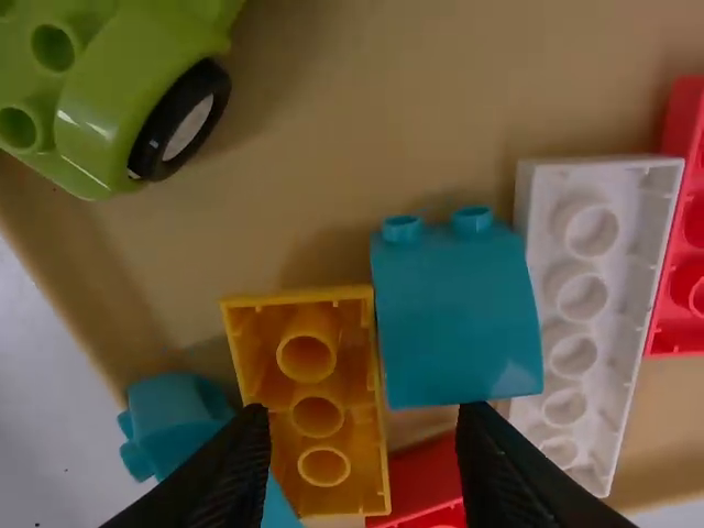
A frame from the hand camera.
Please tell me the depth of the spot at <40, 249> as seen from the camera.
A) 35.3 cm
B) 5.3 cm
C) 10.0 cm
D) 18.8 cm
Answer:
C
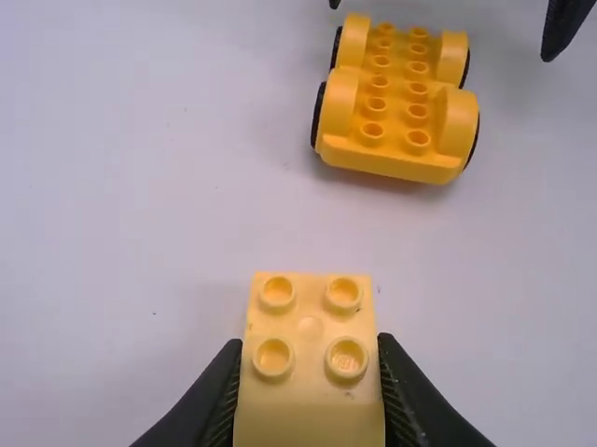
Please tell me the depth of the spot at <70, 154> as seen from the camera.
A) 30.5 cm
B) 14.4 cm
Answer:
B
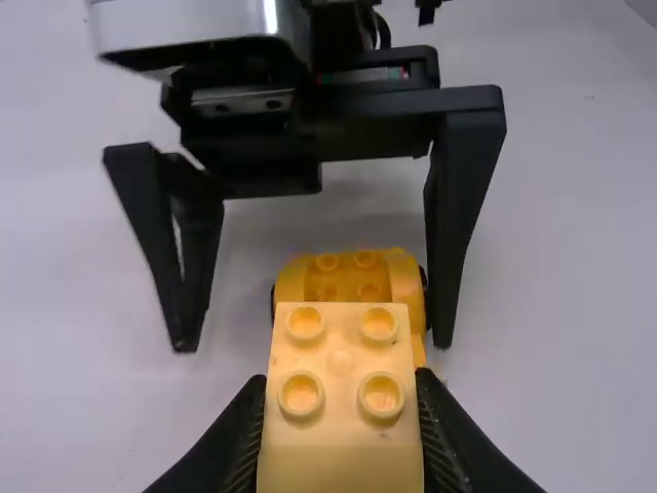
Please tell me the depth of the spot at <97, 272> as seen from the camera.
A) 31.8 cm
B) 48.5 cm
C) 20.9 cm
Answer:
C
